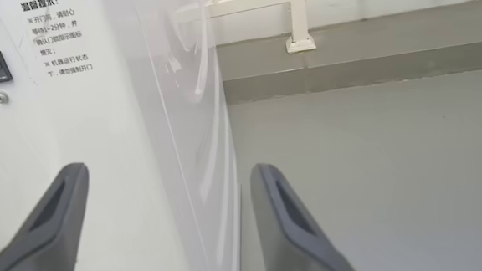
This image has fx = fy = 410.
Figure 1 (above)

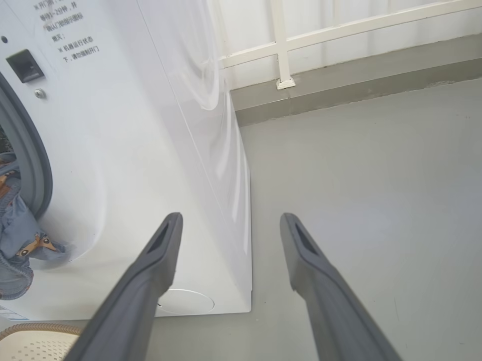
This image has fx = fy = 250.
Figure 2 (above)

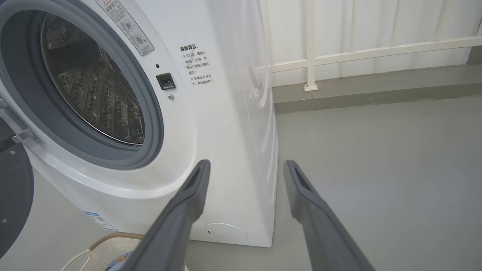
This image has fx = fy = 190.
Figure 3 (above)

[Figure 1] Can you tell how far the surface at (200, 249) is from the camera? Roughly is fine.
about 36 cm
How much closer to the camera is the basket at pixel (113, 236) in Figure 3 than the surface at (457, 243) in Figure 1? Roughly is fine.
21 cm
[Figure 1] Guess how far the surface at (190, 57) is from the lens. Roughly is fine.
about 41 cm
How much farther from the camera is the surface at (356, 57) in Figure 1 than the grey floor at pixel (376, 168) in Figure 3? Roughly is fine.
40 cm
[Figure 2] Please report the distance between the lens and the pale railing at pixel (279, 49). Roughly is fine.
about 86 cm
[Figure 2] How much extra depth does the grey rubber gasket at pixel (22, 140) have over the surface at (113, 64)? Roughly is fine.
about 6 cm
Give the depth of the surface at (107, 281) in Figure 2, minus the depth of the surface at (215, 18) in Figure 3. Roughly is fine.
17 cm
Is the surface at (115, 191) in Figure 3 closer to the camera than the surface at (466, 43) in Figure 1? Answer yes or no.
yes
